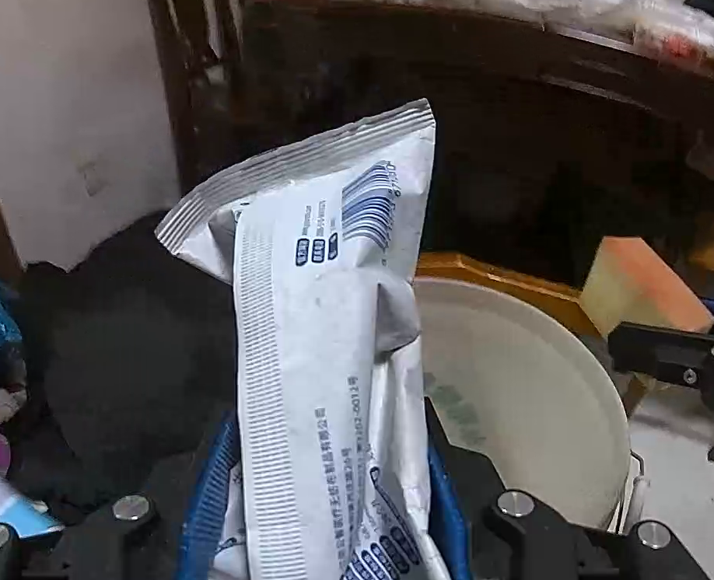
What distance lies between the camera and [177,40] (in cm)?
127.2

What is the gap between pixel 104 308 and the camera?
89.3 centimetres

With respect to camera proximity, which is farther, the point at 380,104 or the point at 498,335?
the point at 380,104

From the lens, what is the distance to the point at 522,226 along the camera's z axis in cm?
114.5

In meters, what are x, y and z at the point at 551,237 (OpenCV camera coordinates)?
(0.517, -0.140, 1.193)

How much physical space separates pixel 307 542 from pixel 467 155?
1.133 meters

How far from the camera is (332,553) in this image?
79mm

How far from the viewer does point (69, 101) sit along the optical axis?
0.999 m

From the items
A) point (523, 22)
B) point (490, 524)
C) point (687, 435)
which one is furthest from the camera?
point (687, 435)

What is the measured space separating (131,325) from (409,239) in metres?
0.863

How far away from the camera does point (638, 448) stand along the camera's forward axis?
89.3 cm

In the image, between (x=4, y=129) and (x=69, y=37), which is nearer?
(x=4, y=129)

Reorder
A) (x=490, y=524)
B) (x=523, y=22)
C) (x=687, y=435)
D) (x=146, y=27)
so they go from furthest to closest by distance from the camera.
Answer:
(x=146, y=27) > (x=687, y=435) > (x=523, y=22) > (x=490, y=524)

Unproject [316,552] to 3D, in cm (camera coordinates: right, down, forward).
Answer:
(-0.7, 4.8, 7.9)

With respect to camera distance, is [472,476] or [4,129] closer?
[472,476]

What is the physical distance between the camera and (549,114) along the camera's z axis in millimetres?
688

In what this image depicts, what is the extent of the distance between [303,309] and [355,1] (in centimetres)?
59.9

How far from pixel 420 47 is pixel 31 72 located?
0.913 metres

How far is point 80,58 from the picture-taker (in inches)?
38.75

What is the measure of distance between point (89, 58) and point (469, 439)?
1249 millimetres

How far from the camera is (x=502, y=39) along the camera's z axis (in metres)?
0.524

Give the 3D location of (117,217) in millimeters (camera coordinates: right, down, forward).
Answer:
(-711, -222, 1297)

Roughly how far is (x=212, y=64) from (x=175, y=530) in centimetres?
163.8
